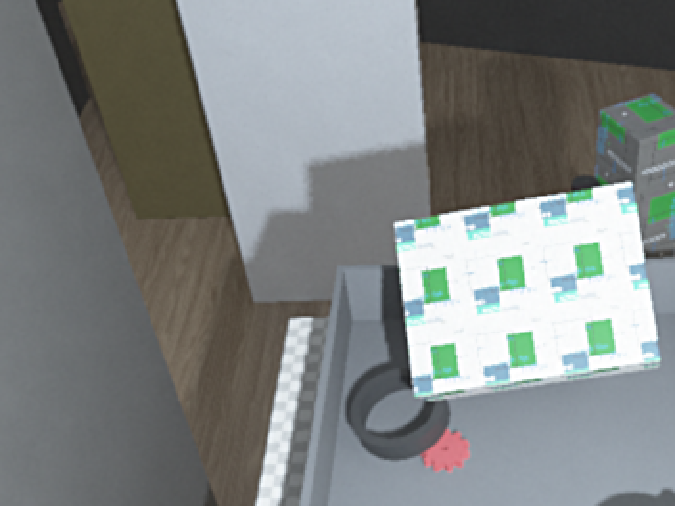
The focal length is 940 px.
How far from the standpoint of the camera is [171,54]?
2.563m

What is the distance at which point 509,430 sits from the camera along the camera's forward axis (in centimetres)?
90.1

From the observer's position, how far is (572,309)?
81.7 cm

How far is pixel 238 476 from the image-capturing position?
2084mm

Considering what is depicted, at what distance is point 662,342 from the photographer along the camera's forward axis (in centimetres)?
96.9

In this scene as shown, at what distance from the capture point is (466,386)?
82.9 centimetres

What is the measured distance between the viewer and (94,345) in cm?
95.5
